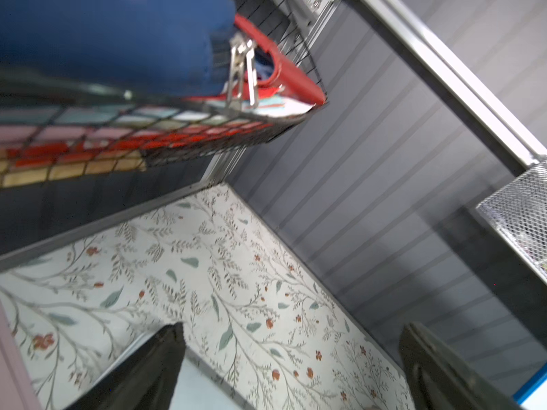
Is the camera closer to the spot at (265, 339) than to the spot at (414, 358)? No
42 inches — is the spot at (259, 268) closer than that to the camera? Yes
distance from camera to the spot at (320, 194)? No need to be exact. 21 inches
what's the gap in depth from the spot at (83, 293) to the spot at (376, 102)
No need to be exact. 5 inches
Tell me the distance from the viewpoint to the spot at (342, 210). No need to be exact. 21 inches
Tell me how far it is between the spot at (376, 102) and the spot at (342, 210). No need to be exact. 9 inches
